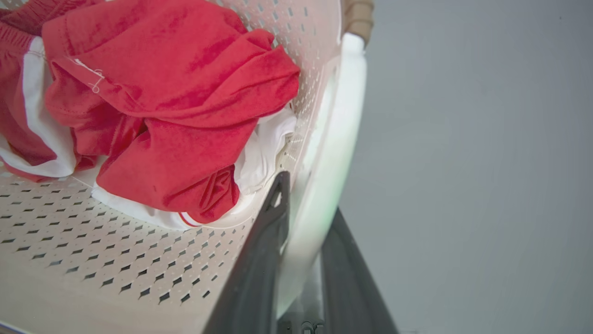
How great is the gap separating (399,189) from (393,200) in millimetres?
18

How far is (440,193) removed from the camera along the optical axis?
1.053 ft

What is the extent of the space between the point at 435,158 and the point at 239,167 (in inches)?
10.92

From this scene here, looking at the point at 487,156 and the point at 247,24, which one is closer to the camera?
the point at 247,24

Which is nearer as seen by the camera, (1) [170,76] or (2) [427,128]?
(1) [170,76]

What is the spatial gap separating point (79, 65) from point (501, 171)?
1.609 ft

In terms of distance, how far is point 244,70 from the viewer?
0.545ft

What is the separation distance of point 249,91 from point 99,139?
13.1 cm

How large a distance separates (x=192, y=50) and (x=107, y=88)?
0.225 feet

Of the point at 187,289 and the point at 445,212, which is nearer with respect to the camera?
the point at 187,289

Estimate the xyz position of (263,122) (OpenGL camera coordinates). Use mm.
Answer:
(-26, 35, -187)

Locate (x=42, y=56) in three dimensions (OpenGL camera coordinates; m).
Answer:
(-0.192, 0.082, -0.161)

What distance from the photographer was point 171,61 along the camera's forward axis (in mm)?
171

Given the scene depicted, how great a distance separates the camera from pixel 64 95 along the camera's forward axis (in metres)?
0.17

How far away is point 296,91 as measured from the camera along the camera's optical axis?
182 mm

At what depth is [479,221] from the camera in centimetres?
32.0

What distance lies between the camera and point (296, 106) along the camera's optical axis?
0.641ft

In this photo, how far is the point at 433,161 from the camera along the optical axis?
0.32m

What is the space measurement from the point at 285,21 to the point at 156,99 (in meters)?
0.11

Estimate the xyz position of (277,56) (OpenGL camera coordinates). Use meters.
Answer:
(-0.013, 0.083, -0.174)

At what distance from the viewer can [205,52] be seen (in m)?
0.17
